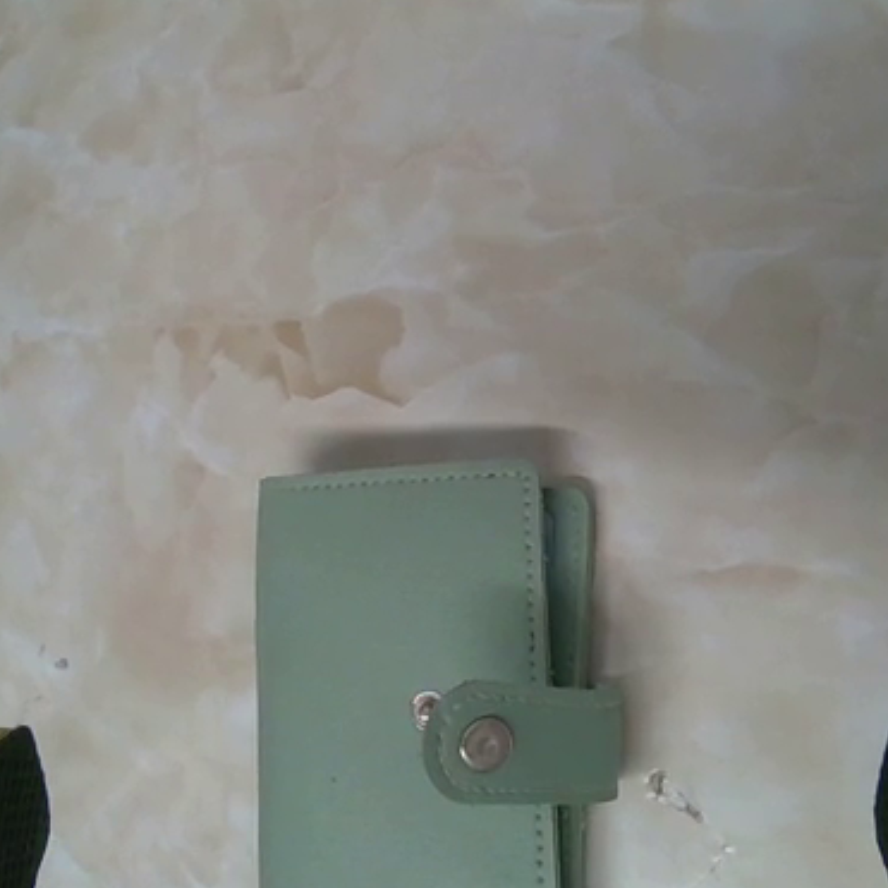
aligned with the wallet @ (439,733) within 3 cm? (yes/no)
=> no
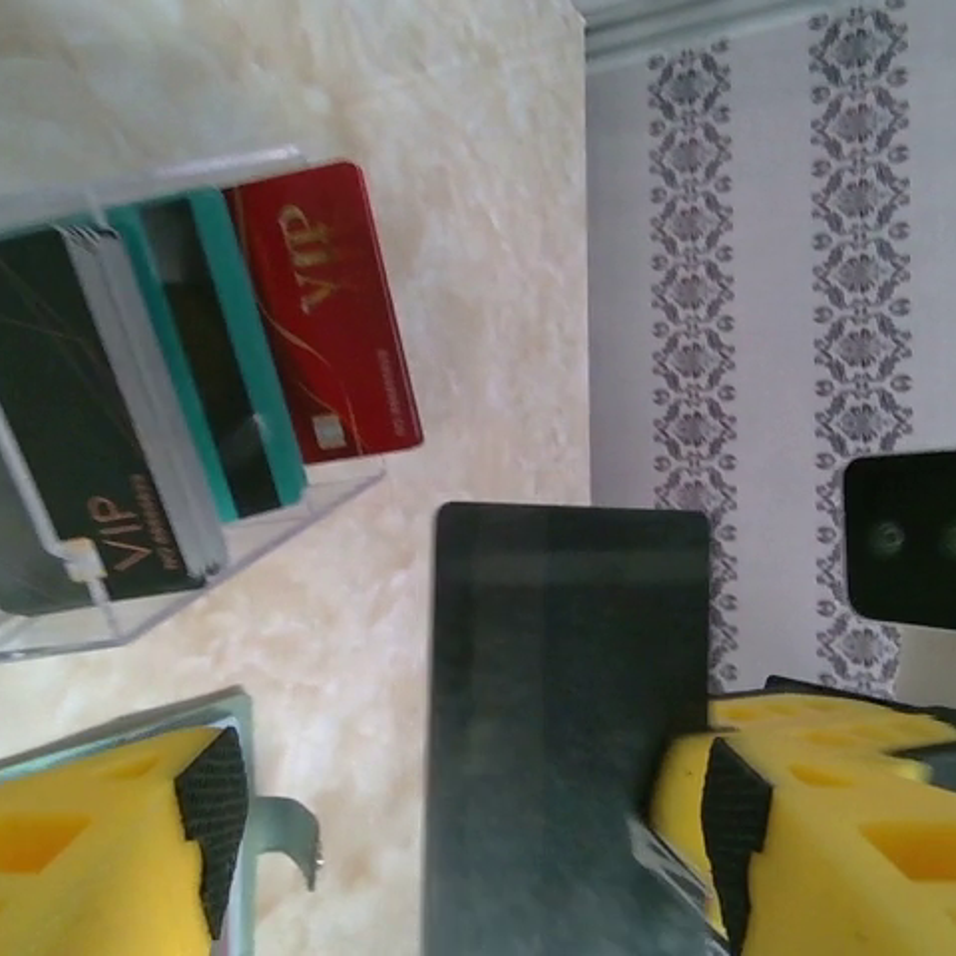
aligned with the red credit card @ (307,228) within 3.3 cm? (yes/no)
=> no
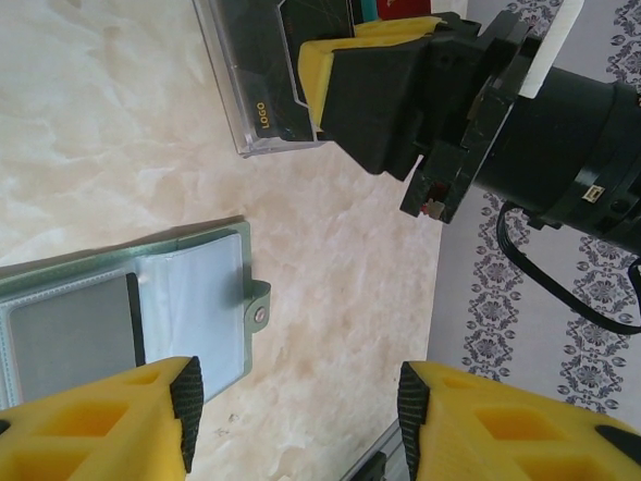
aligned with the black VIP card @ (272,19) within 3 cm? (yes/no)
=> no
